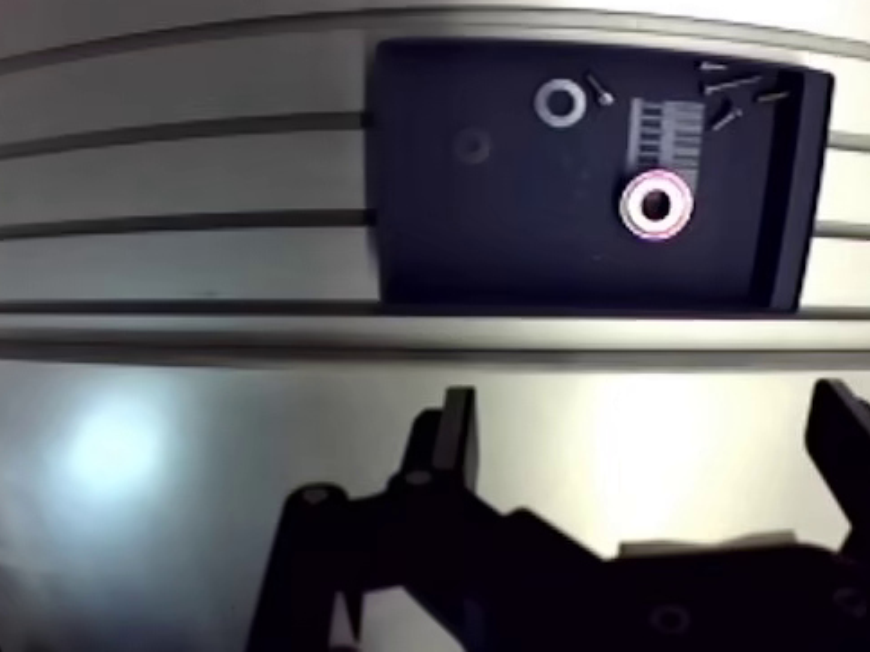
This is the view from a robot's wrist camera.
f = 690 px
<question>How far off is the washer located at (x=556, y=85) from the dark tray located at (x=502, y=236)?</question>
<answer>7.9 centimetres</answer>
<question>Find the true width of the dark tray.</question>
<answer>13.0 centimetres</answer>
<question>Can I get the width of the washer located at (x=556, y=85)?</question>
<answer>2.4 centimetres</answer>
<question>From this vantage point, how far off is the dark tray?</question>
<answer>33.8 centimetres</answer>
